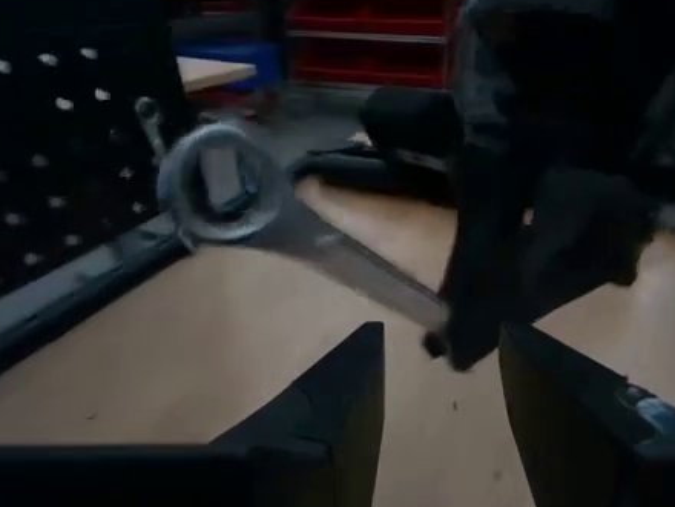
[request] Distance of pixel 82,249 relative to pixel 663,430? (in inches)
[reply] 17.2 in.
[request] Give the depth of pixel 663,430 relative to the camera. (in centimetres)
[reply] 5.6 cm.
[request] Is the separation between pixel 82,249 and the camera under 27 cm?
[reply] No.
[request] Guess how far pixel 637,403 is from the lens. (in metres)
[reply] 0.064 m.
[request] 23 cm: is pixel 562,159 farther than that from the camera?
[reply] No.
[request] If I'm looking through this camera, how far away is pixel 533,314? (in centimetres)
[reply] 17.4 cm.
